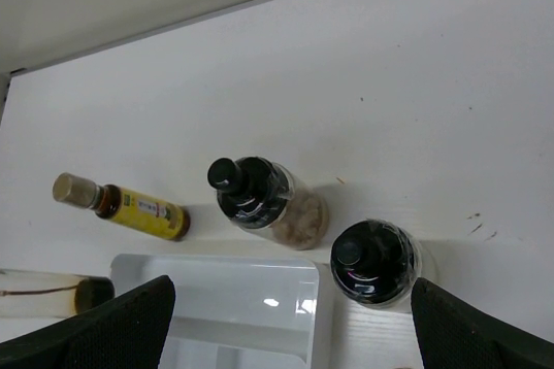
1. distance from camera to the white bottle at (372, 261)?
[1] 68 mm [2] 129 mm [3] 36 mm [4] 246 mm
[4]
2. hmm, the white bottle at (372, 261)... left of my hand or right?
[1] right [2] left
[1]
